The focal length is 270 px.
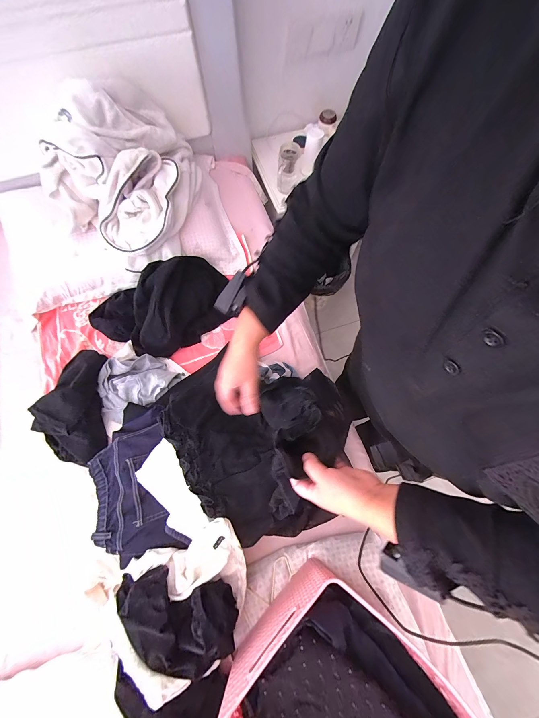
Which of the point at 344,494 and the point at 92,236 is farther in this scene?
the point at 92,236

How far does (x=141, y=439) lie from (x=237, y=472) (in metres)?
0.25

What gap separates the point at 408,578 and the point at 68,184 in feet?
3.77

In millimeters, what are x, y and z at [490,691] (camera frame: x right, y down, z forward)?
(826, 1240, 1005)

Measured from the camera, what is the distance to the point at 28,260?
85.7 cm

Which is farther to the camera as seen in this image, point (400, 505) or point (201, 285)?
point (201, 285)

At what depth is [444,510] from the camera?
31.4 cm

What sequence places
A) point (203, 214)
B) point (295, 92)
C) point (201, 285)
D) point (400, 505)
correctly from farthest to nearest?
point (295, 92), point (203, 214), point (201, 285), point (400, 505)

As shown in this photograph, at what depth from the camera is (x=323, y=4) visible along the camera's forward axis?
0.85m

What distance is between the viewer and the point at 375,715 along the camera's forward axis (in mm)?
415

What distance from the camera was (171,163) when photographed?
0.77 metres

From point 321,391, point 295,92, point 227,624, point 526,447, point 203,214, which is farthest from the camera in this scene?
point 295,92

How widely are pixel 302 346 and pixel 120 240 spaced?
2.033 feet

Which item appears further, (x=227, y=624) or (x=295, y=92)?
(x=295, y=92)

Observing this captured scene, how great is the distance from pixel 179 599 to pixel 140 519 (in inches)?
6.85

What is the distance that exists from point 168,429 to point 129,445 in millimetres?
141

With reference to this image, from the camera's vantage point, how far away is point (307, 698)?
0.42 meters

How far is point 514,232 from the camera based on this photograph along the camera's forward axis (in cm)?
14.8

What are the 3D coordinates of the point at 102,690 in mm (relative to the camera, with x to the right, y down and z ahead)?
(-339, 673, 547)

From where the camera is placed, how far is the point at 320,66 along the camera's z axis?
918mm

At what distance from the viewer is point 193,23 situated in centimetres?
68.6

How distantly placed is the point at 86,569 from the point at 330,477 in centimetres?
69.9

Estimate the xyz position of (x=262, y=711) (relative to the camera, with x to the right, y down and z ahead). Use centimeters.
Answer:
(-1.2, 55.8, 42.6)
